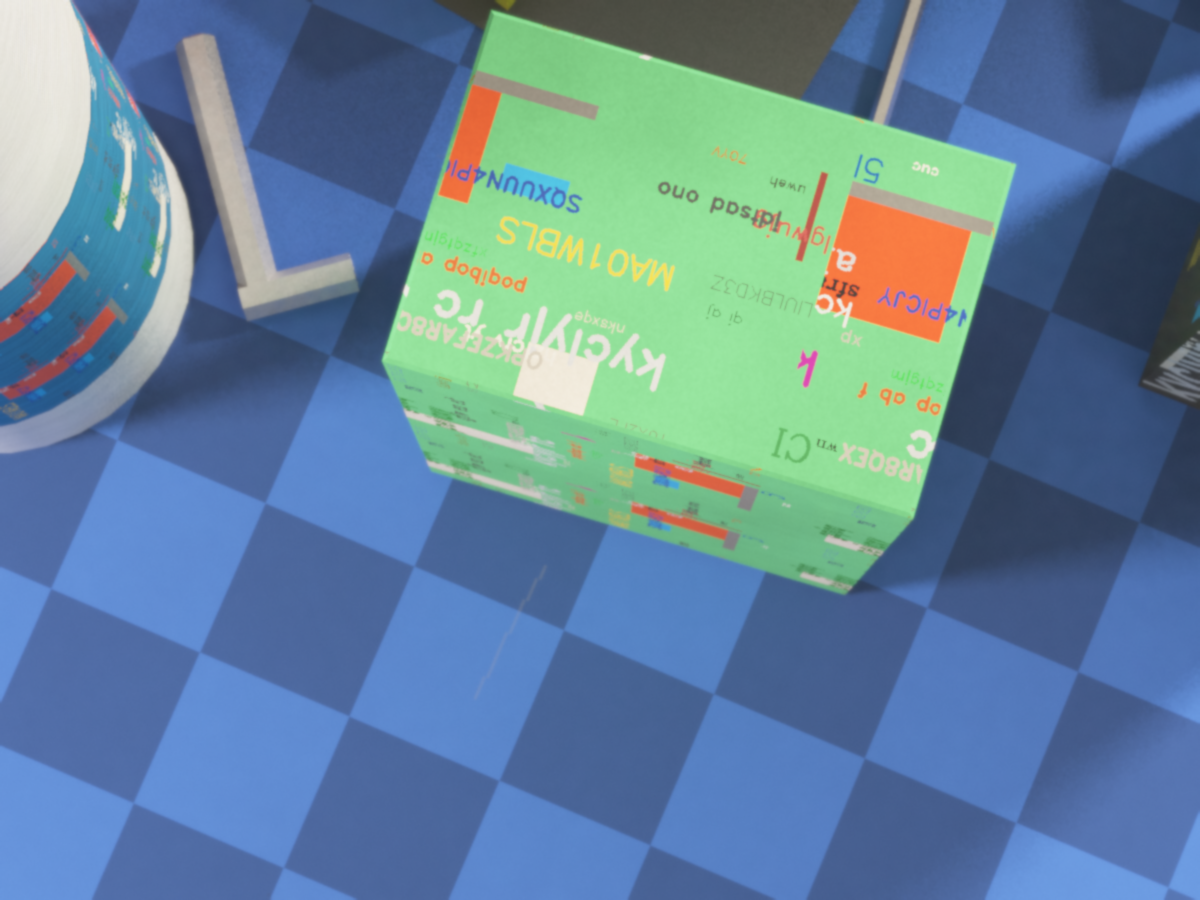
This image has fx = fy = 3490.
Operator: Okay, the box at pixel [690, 304] versus the hex key at pixel [242, 200]: which one's closer to the camera?
Robot: box
Operator: Say which is nearer to the lens: the spot at pixel [458, 67] or the spot at pixel [117, 240].
Robot: spot at pixel [117, 240]
Operator: Along the viewing direction, how far away is the spot at pixel [10, 369]? [m] Digits only.
Robot: 0.668
Operator: How far does the camera sit from the spot at pixel [509, 438]? [m] Digits only.
Robot: 0.652
Operator: Which of these is closer to the viewer: the spot at pixel [420, 217] or the spot at pixel [865, 246]?
Robot: spot at pixel [865, 246]
Operator: Along the viewing direction, how far away is the spot at pixel [798, 540]? [m] Digits only.
Robot: 0.678
